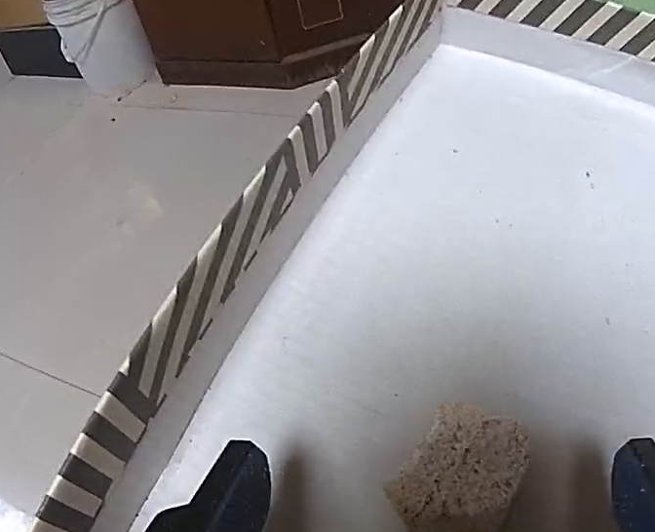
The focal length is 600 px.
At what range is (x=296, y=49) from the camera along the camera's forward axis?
1472 mm

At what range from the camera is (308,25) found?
1.44 meters

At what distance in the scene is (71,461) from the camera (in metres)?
0.11

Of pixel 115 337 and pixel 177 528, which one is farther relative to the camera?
pixel 115 337

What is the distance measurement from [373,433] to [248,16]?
1404mm

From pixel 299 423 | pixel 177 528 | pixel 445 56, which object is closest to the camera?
pixel 177 528

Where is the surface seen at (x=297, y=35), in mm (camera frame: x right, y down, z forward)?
(-91, -578, 1441)

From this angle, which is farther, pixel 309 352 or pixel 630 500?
pixel 309 352

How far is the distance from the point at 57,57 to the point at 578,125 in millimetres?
2004

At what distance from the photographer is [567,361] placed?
0.15 m

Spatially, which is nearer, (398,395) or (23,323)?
(398,395)

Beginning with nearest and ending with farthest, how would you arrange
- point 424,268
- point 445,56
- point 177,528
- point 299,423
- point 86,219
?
point 177,528
point 299,423
point 424,268
point 445,56
point 86,219

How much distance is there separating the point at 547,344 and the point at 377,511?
0.06 metres

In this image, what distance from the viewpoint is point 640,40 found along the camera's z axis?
183 millimetres

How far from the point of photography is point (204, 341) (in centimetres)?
14.5

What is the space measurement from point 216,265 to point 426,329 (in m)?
0.06

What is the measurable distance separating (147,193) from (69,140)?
0.44m

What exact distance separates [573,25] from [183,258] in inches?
44.57

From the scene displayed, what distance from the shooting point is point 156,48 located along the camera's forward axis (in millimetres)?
1578

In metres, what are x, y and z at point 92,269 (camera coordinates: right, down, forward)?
(-0.538, 0.003, 1.294)

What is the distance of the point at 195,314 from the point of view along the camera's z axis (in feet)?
0.45

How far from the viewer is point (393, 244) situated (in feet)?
0.57

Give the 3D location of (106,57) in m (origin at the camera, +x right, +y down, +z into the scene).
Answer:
(-0.666, -0.605, 1.609)
